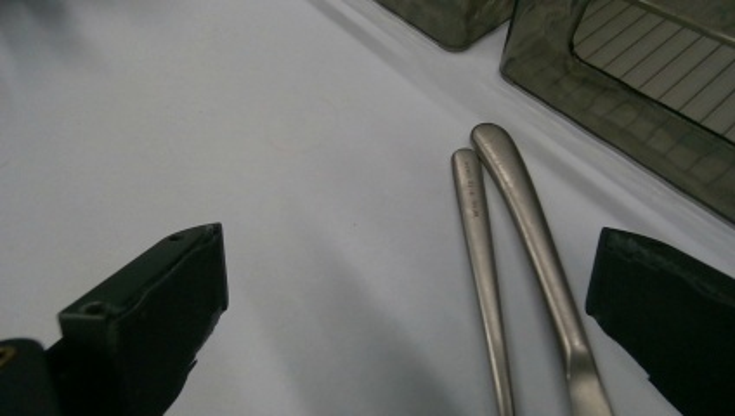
- What's the distance from my viewpoint to pixel (423, 68) in cm?
- about 20.9 cm
- Which is the more distant of pixel (427, 198) and pixel (337, 71)?
- pixel (337, 71)
- For my depth test, please say which of pixel (165, 330) and pixel (385, 155) is the farther object.
- pixel (385, 155)
- How long would a straight line from pixel (423, 68) to pixel (337, 71) be in cm?
- about 4.9 cm
- What's the length of the vector from pixel (569, 349) to pixel (427, 198) in cm?
- about 7.9 cm
- distance from camera to pixel (32, 65) in cm?
- about 24.7 cm
- What's the z-distance of pixel (569, 349) from the camera in cm?
- about 12.7 cm
- Say how far pixel (32, 65) is from pixel (385, 155). (Unit: cm)
- about 24.8 cm
